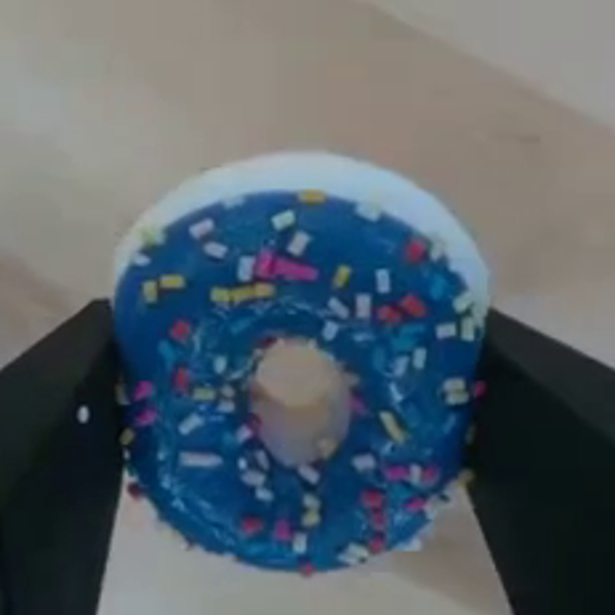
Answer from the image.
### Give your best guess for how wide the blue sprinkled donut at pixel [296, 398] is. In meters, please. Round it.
Width-wise, the blue sprinkled donut at pixel [296, 398] comes in at 0.04m.

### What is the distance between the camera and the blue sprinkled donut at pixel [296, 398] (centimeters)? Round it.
Measured from the camera, the blue sprinkled donut at pixel [296, 398] is 9cm away.

